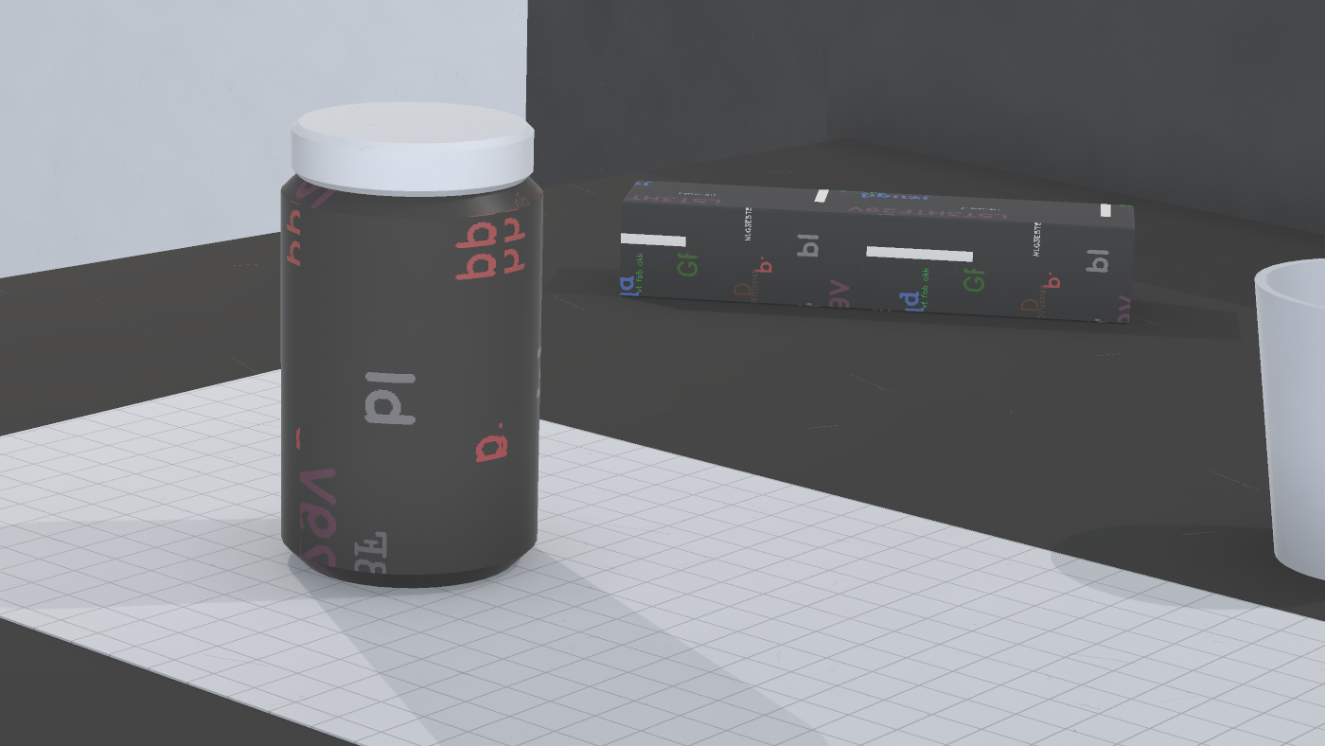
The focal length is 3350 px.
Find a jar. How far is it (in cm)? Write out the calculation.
Pixel: (411, 343)
Opposite edges: (411, 102), (411, 587)
Size in pixels = 587 - 102 = 485 px
Actual size ~ 14.0 cm
Distance from the camera = focal length * actual size / size in pixels = 3350 * 14.0 / 485 = 96.7 cm
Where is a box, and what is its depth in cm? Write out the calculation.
Pixel: (877, 251)
Opposite edges: (621, 238), (1132, 265)
Size in pixels = sqrt((1132 - 621)**2 + (265 - 238)**2) = 512 px
Actual size ~ 19.8 cm
Distance from the camera = focal length * actual size / size in pixels = 3350 * 19.8 / 512 = 129.6 cm
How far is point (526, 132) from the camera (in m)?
0.95
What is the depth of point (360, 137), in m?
0.93
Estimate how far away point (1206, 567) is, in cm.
99.6
